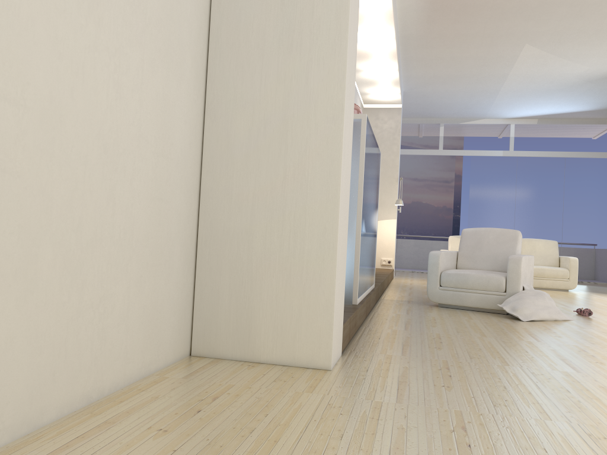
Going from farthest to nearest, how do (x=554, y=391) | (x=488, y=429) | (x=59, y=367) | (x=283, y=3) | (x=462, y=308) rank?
(x=462, y=308), (x=283, y=3), (x=554, y=391), (x=488, y=429), (x=59, y=367)

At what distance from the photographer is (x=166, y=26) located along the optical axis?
7.41ft

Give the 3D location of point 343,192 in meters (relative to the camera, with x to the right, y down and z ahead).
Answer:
(0.20, -0.18, 2.62)

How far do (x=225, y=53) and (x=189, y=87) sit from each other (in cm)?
30

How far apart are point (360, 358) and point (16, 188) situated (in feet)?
6.29

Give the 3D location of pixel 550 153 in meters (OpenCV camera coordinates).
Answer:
(5.47, -1.65, 11.64)

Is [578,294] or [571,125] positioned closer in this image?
[578,294]

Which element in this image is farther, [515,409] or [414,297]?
[414,297]

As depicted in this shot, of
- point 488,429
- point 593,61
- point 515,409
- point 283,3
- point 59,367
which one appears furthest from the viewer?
point 593,61

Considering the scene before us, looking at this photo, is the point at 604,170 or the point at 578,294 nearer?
the point at 578,294

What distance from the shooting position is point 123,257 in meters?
2.01

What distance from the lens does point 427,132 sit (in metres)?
13.3

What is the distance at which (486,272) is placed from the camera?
17.1 feet

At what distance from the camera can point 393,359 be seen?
2.82m

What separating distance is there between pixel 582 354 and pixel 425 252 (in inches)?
397

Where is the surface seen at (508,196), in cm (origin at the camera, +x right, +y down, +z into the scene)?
(462, -69, 1181)

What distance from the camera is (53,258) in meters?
1.62

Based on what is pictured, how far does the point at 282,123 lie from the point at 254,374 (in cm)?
120

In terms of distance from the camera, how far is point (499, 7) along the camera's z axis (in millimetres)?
6442

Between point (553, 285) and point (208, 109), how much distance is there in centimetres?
767

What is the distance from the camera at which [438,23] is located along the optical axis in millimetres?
6997

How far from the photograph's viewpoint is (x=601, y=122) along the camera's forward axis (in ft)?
37.5

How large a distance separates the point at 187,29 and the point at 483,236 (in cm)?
431
